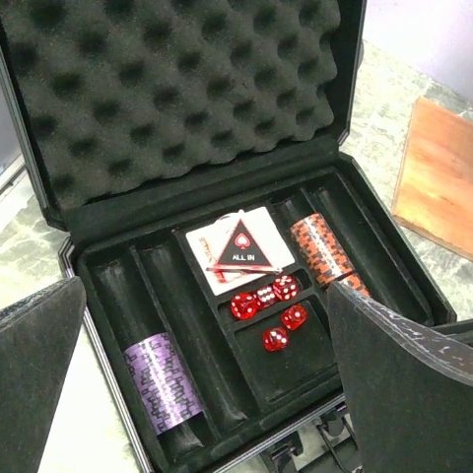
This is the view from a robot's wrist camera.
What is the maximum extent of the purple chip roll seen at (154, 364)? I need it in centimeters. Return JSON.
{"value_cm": 7}
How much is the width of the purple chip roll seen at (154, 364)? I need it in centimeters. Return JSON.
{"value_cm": 4}
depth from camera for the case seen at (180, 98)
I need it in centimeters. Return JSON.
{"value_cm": 36}
